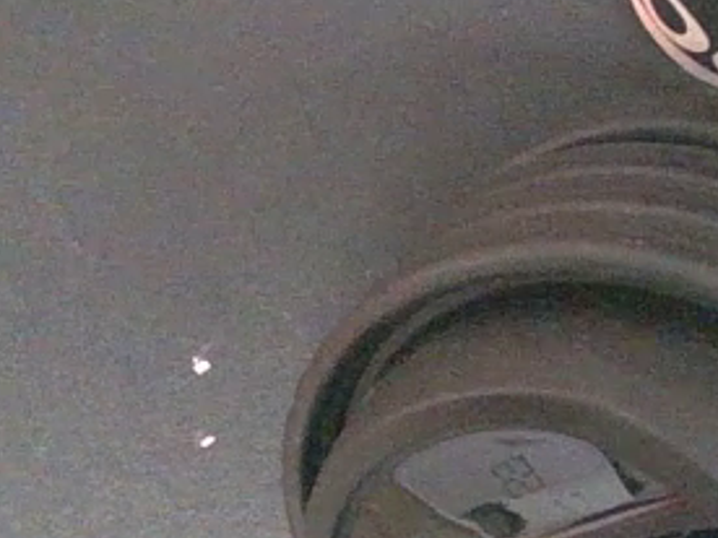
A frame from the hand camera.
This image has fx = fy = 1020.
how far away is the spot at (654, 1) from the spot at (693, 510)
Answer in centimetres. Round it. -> Around 11 centimetres.
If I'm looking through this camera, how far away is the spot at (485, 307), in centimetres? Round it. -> Around 12 centimetres.
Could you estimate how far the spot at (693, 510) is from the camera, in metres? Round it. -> Around 0.10 metres.
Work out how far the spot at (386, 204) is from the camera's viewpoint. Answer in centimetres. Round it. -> Around 20 centimetres.
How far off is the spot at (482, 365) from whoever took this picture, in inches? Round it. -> Around 4 inches.
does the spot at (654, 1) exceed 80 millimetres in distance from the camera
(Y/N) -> Y.
